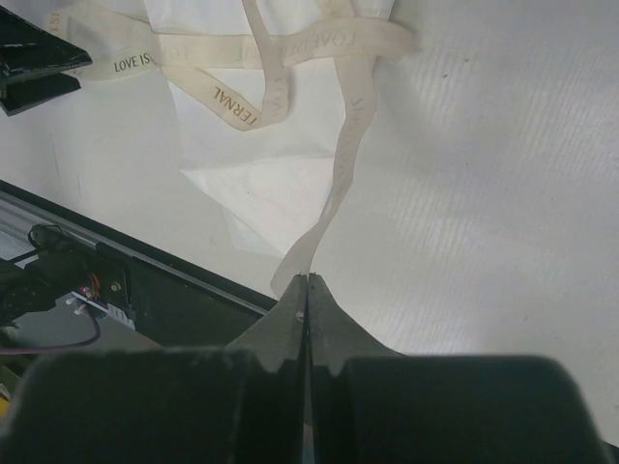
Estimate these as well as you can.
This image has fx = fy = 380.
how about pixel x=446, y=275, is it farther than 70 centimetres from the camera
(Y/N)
N
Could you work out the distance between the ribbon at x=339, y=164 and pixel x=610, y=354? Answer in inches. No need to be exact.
11
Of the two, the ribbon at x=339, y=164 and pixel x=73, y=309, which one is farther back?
pixel x=73, y=309
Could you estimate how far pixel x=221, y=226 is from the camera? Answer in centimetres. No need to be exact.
42
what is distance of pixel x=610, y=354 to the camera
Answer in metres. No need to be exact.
0.31
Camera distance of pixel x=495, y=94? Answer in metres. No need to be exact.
0.26
